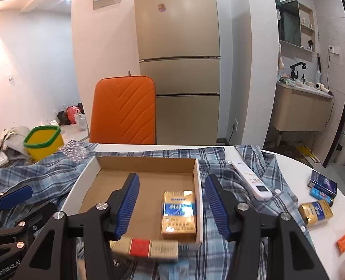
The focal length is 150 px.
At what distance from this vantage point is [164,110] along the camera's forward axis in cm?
105.2

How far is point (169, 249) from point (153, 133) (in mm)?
457

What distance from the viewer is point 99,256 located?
4.2 cm

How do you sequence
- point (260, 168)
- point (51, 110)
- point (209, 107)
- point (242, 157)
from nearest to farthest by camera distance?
point (260, 168) → point (242, 157) → point (209, 107) → point (51, 110)

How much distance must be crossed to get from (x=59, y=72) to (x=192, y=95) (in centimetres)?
286.5

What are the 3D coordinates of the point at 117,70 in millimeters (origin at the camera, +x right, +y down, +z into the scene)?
(-561, -707, 1397)

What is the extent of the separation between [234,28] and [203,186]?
143.2cm

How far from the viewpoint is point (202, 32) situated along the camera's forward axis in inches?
29.97

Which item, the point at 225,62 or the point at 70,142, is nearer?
the point at 70,142

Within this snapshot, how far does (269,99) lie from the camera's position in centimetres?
101.1

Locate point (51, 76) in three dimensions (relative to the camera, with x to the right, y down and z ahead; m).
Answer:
(-2.296, -1.193, 2.057)

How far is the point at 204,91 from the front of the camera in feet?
3.164

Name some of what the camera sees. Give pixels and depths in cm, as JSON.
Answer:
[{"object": "blurred red-banded pack", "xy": [145, 247], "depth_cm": 15.4}]

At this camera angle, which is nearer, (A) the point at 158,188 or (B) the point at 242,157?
(A) the point at 158,188

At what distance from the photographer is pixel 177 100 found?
3.309ft

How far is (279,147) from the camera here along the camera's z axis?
1.584m

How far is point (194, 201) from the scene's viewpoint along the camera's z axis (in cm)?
25.6

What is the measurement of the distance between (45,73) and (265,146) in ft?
12.020
